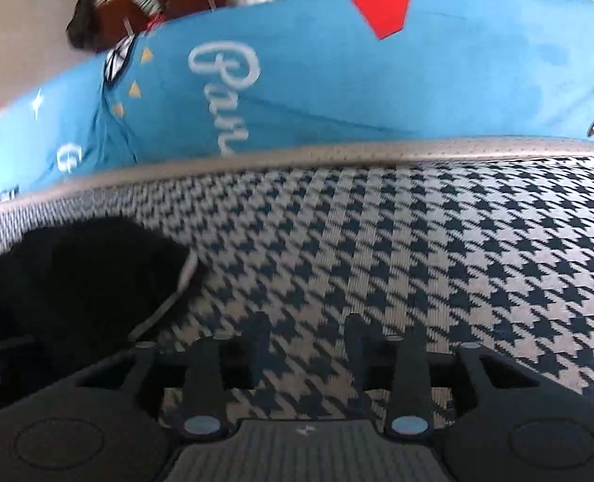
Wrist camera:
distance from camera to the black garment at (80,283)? About 0.206 meters from the camera.
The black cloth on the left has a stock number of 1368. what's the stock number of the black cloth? The black cloth's stock number is 1368.
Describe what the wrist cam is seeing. A dark gripper with two fingers is at the bottom of the frame, over a surface covered in black and white houndstooth fabric. A piece of black cloth with a light edge lies on the left. Behind it is a bright blue printed fabric with white lettering and a red shape.
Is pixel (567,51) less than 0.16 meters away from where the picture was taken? No.
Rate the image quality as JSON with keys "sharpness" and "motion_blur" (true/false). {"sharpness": "soft", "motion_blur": true}
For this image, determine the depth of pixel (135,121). About 0.388 meters.
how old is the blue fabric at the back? Can't tell from the photo.
